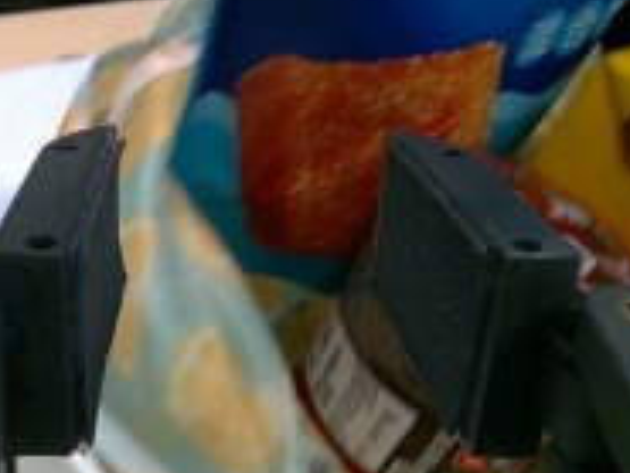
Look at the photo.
Distance of the spot at pixel x=594, y=236 from the lens?
Answer: About 19.4 centimetres.
Distance of the spot at pixel x=464, y=175 from the lens?
Answer: About 9.6 centimetres.
Distance of the spot at pixel x=444, y=216 from the lens?
Answer: About 8.7 centimetres.
Distance of the spot at pixel x=301, y=66 from the lens?
Answer: About 16.5 centimetres.
Distance of the spot at pixel x=8, y=297 from the lens?
Answer: About 7.3 centimetres.
Distance of the spot at pixel x=56, y=420 from the lens?
Answer: About 7.9 centimetres.
